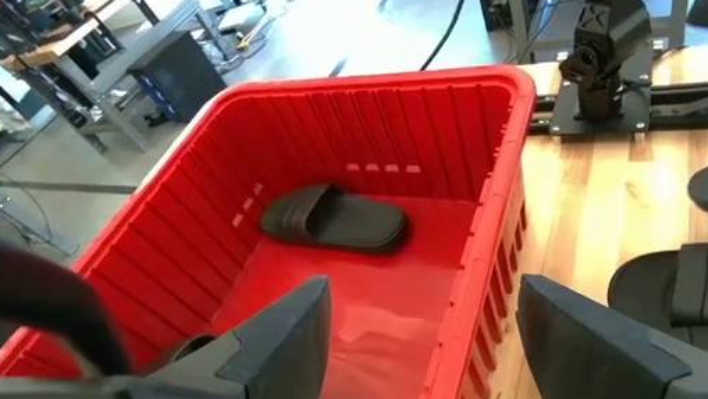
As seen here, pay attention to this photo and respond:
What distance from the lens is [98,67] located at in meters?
3.443

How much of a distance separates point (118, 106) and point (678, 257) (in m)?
3.810

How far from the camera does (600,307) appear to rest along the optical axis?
80 mm

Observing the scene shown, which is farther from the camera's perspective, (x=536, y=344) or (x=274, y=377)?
(x=536, y=344)

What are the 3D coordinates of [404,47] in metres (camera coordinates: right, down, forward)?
(0.329, -0.976, 2.923)

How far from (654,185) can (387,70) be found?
2.414 m

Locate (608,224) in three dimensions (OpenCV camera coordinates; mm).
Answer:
(310, 30, 524)

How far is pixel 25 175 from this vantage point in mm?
4113

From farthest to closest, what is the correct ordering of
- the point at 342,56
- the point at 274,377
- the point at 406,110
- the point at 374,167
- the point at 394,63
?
the point at 342,56
the point at 394,63
the point at 374,167
the point at 406,110
the point at 274,377

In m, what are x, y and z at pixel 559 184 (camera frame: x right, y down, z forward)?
(0.281, -0.021, 0.595)

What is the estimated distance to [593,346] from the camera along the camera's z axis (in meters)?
0.070

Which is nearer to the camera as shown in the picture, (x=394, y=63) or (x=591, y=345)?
(x=591, y=345)

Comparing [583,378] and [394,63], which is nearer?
[583,378]

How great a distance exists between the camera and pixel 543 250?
0.538 m

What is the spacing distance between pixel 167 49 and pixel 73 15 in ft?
1.900

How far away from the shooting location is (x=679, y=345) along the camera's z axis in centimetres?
6.4

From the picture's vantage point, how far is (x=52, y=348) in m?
0.468

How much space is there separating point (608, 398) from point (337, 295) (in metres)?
0.558

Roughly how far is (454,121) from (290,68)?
307.9 centimetres

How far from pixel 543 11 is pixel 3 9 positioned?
3358 millimetres

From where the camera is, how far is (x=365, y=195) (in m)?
0.706

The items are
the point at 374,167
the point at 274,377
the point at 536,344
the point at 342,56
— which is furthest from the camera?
the point at 342,56

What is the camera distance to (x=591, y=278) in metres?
0.486
